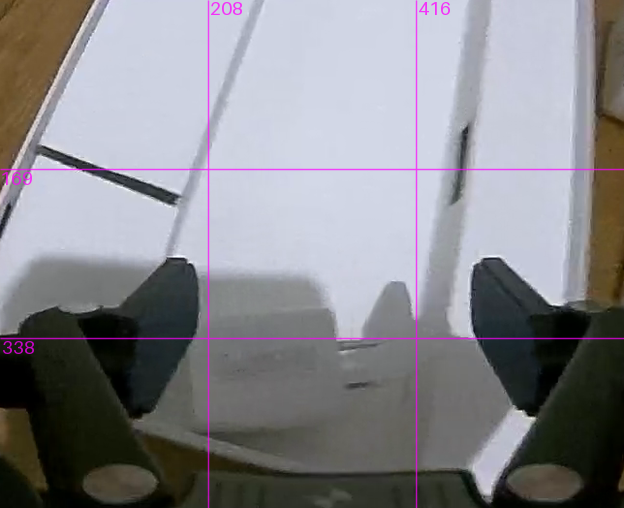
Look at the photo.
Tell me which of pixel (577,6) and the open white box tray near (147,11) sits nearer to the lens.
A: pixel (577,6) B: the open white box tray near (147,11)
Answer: B: the open white box tray near (147,11)
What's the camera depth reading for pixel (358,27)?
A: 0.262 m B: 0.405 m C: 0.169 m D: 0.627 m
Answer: A: 0.262 m
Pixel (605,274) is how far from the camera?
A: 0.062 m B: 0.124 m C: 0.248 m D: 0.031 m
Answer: C: 0.248 m
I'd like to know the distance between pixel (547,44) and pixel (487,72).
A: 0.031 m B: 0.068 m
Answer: A: 0.031 m
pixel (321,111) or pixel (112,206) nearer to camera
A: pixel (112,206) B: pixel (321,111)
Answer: A: pixel (112,206)
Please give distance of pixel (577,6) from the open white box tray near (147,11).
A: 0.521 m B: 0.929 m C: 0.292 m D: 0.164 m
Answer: D: 0.164 m
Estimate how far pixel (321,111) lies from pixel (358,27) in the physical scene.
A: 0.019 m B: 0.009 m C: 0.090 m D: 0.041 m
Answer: D: 0.041 m
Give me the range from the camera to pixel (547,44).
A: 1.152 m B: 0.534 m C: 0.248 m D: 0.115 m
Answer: C: 0.248 m
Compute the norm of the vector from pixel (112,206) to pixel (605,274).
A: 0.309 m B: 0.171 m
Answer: B: 0.171 m
